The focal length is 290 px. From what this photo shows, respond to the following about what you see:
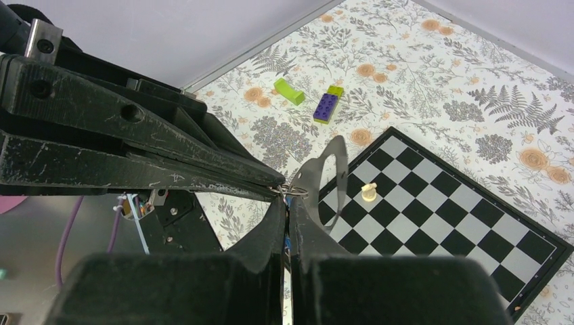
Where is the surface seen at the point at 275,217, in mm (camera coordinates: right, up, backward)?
(-5, -19, -110)

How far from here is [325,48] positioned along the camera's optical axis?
721mm

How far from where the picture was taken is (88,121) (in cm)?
12.5

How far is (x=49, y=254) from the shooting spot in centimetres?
59.4

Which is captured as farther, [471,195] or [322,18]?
[322,18]

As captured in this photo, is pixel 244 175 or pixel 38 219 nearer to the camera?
pixel 244 175

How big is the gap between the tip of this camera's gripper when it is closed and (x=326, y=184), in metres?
0.377

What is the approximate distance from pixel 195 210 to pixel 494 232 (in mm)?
507

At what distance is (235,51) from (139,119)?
2.494ft

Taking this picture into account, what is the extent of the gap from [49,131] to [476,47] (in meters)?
0.754

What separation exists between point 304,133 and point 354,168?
0.138 meters

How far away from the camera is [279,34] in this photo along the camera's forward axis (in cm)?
80.5

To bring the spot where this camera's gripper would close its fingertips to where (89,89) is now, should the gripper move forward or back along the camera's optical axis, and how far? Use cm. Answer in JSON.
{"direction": "back", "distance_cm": 2.6}

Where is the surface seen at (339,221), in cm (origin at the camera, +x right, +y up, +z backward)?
(8.2, -9.2, -48.3)

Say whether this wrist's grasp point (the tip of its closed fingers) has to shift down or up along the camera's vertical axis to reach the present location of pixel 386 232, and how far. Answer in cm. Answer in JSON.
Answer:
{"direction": "down", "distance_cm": 8.6}

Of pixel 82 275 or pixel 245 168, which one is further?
pixel 245 168

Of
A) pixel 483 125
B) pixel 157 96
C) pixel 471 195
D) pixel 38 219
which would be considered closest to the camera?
pixel 157 96

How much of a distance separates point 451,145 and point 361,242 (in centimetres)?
25.1

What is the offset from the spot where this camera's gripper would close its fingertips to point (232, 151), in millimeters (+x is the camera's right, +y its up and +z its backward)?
(-34, 27, -28)

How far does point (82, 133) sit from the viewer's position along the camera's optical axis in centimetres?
12.9

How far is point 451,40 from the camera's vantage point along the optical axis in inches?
25.63

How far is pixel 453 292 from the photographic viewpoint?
0.031 metres

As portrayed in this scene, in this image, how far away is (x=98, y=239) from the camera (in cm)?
58.7

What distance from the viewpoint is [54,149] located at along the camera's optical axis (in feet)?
0.403

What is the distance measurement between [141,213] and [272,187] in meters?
0.536

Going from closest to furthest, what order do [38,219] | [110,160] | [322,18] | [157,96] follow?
[110,160] < [157,96] < [38,219] < [322,18]

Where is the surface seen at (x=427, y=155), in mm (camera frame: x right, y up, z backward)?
(240, 18, -508)
